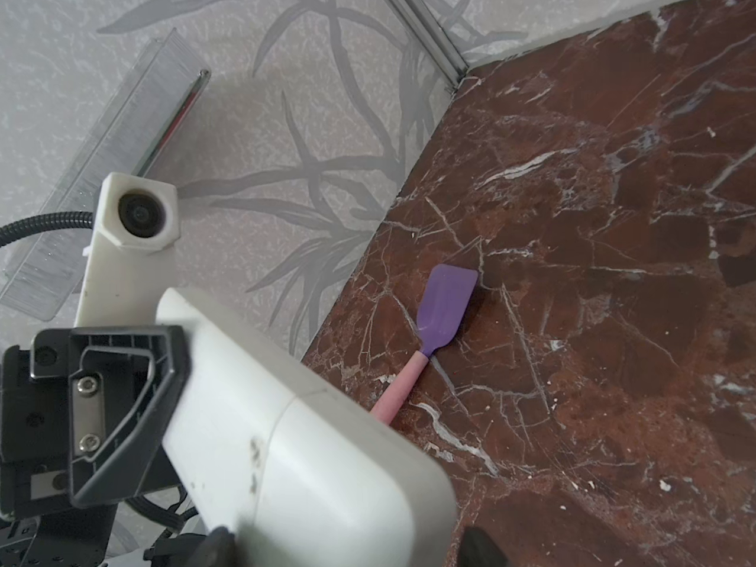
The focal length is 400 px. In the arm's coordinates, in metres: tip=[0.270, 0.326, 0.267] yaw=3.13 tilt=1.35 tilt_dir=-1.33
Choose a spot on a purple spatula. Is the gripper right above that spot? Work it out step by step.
Purple spatula: pixel (449, 289)
Where the gripper would land: (337, 545)
Gap right in the picture ≈ -0.060 m, after correcting for the viewing angle (in raw pixels, the point is right of the landing spot)
Gap up in the picture ≈ 0.299 m
Picture right, in the arm's axes = (cos(yaw), sin(yaw)) = (cos(3.13), sin(3.13)) = (-1.000, 0.012)
Picture up, in the arm's axes = (-sin(yaw), cos(yaw)) = (-0.012, -1.000)
Move = gap right × picture right + gap up × picture up = -0.060 × (-1.000, 0.012) + 0.299 × (-0.012, -1.000) = (0.056, -0.300) m
Target = tip + move = (0.270, 0.326) + (0.056, -0.300) = (0.326, 0.026) m
Length of the move = √(0.056² + (-0.300)²) = 0.305 m
Lined up (within 0.02 m)? 0.305 ≥ 0.02, so no
